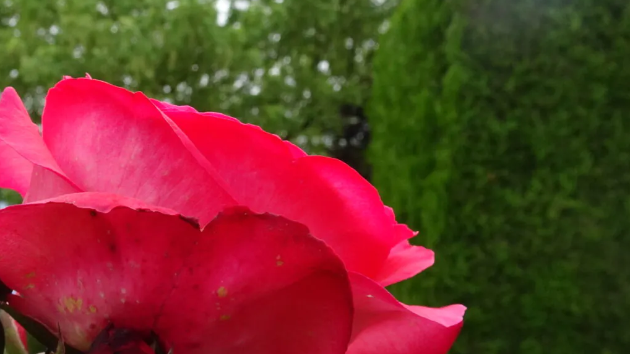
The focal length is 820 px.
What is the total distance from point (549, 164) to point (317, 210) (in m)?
4.51

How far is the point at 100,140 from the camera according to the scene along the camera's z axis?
1.05 feet

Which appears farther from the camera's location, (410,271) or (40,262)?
(410,271)

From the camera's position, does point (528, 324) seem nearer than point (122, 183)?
No

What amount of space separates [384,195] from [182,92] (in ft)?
15.0

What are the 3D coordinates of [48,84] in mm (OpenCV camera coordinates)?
(-2880, -1005, 8735)

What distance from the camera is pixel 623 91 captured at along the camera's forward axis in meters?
4.80

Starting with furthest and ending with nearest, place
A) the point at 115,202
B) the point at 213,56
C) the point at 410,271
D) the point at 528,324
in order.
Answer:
the point at 213,56 → the point at 528,324 → the point at 410,271 → the point at 115,202

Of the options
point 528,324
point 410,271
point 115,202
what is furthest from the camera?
point 528,324

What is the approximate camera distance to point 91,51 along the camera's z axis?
8.55 metres

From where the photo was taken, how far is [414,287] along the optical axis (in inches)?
191

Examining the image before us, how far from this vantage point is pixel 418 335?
371 mm

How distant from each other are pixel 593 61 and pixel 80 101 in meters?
4.76

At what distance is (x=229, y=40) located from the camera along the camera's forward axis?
859 centimetres

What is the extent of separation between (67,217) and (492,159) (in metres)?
4.43

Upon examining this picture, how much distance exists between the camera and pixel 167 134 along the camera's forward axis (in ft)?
1.00

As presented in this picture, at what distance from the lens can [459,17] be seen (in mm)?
4692

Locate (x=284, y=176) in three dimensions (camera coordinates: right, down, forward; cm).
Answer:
(-1, 0, 32)

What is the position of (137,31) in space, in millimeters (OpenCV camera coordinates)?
(-1764, -1442, 8107)

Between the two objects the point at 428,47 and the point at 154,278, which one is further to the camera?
the point at 428,47

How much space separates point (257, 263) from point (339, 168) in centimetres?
6

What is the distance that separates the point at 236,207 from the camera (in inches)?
11.3

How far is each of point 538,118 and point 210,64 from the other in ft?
16.4
